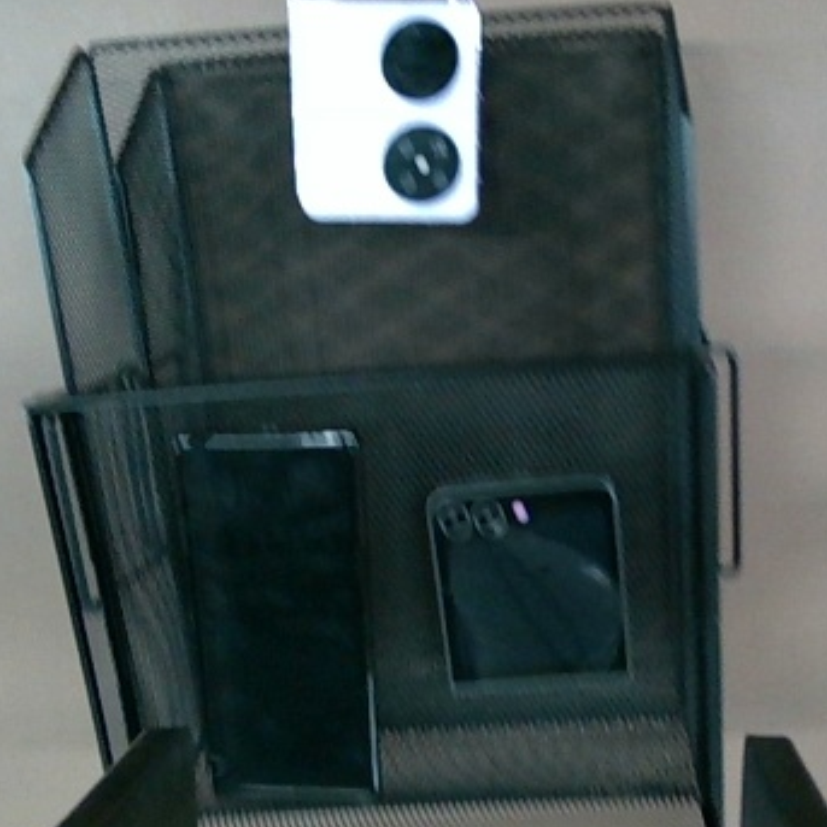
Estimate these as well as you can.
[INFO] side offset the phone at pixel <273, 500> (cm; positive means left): 10.2
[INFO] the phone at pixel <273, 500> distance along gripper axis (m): 0.242
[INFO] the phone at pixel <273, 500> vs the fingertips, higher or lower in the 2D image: higher
